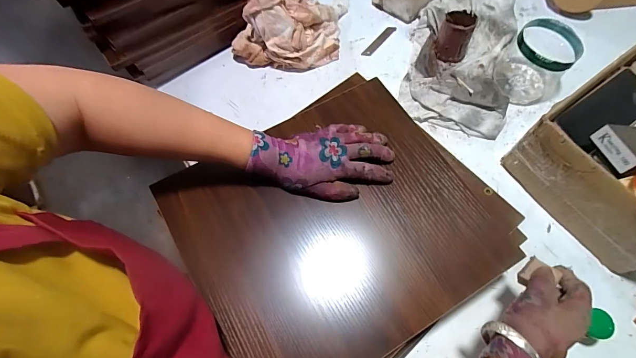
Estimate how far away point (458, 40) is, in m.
0.55
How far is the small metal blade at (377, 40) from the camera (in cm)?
63.0
